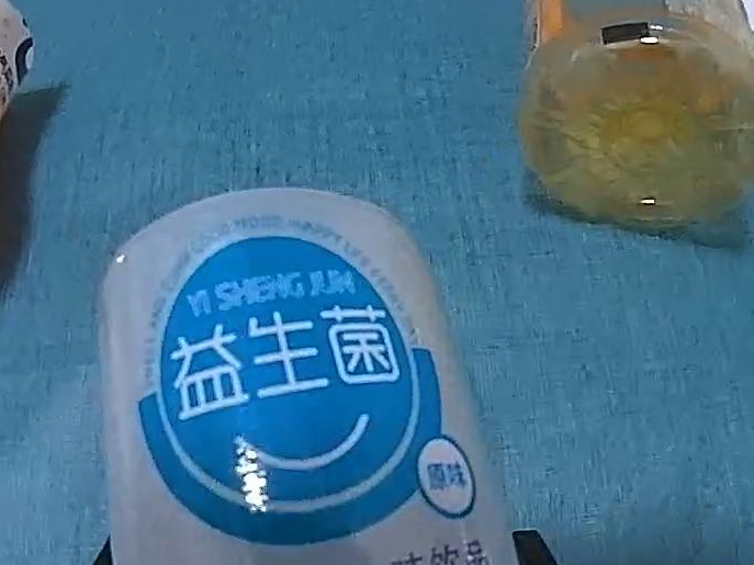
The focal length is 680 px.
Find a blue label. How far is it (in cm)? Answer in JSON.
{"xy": [291, 415], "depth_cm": 7.6}
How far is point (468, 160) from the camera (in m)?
0.163
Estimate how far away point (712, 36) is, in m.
0.101
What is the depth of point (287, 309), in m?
0.081
